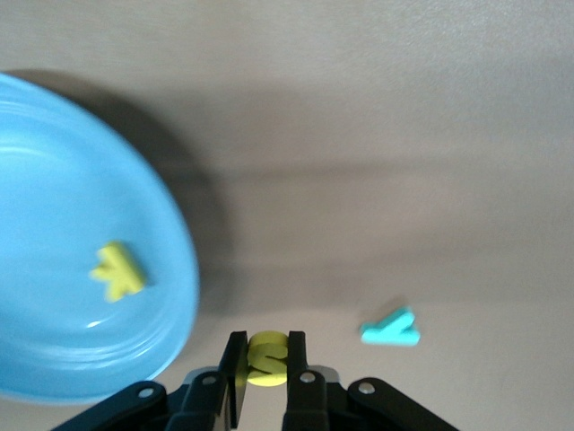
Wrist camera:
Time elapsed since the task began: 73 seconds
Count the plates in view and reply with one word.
One
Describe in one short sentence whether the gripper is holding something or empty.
The gripper is holding a yellow object between its fingers.
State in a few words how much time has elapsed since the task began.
73 seconds
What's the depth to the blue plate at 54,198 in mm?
about 187 millimeters
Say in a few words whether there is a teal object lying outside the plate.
Yes, there is.
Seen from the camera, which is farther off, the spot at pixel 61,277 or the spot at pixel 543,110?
the spot at pixel 61,277
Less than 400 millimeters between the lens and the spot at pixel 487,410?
yes
